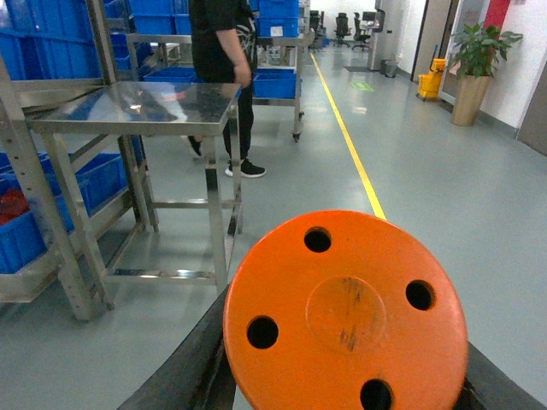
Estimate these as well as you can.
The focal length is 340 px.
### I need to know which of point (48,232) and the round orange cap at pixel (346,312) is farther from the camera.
point (48,232)

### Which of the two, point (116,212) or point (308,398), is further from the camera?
point (116,212)

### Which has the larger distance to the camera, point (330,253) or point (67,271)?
point (67,271)

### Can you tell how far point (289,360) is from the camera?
approximately 0.063m

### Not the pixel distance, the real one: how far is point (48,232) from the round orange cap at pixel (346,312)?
approximately 1.271m

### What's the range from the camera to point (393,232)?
approximately 0.069m

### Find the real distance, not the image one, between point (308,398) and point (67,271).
approximately 1.351m

